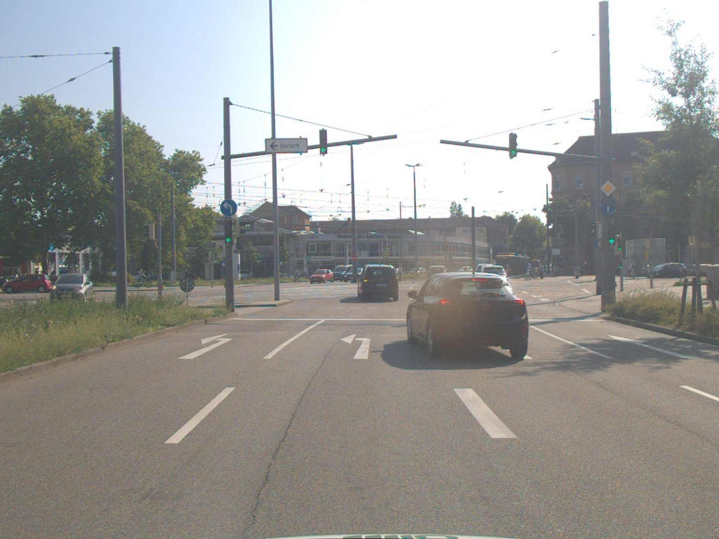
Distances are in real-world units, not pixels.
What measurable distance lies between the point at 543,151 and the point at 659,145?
25.0 ft

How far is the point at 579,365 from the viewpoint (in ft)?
38.1

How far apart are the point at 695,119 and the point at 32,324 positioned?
630 inches

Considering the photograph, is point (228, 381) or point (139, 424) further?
point (228, 381)

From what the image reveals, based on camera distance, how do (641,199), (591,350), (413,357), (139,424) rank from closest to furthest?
(139,424), (413,357), (591,350), (641,199)

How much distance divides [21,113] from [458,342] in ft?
254

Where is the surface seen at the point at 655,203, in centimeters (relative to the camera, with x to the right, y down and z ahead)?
(770, -164, 1883)

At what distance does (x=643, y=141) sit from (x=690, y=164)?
1.99 meters

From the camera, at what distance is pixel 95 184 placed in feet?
252

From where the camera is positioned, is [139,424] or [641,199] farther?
[641,199]

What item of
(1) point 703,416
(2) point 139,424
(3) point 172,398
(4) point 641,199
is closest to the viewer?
(2) point 139,424

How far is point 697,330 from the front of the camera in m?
17.3

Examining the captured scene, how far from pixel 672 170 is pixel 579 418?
12746mm

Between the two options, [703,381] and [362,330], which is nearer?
[703,381]

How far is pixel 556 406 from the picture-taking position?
816 centimetres

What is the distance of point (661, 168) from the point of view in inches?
723

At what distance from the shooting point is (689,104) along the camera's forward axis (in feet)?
59.7

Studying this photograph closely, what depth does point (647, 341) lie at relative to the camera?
51.4 ft

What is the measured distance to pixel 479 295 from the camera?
11.6m

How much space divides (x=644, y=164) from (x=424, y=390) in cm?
1259

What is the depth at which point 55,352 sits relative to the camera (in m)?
11.1

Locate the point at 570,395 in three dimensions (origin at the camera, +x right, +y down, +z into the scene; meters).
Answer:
(2.59, 1.48, 8.88)

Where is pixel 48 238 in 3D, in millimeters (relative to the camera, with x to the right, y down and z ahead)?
(-34176, -3270, 79911)
